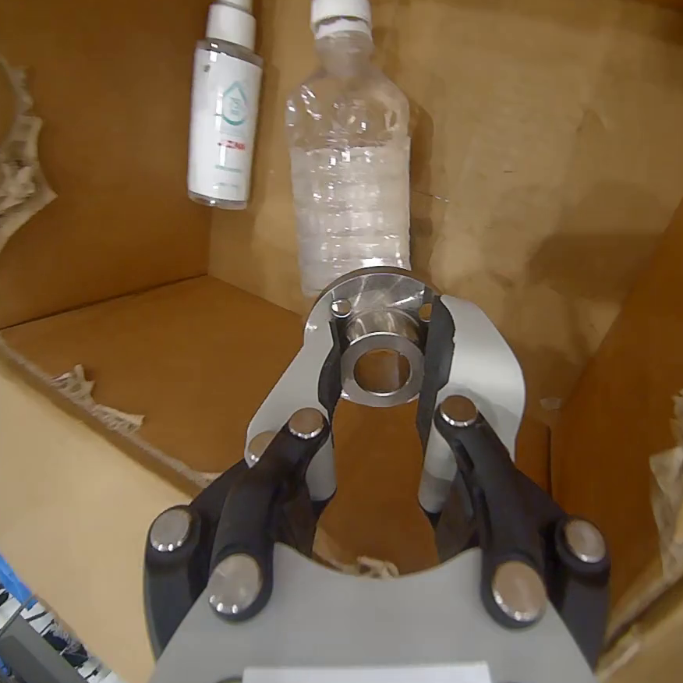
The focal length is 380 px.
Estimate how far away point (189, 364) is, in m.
0.205
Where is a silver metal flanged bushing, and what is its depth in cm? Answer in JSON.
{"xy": [376, 371], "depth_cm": 14.1}
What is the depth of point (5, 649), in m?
1.492
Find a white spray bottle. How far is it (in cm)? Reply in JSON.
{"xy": [224, 128], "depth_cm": 22.8}
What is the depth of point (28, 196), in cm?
17.6
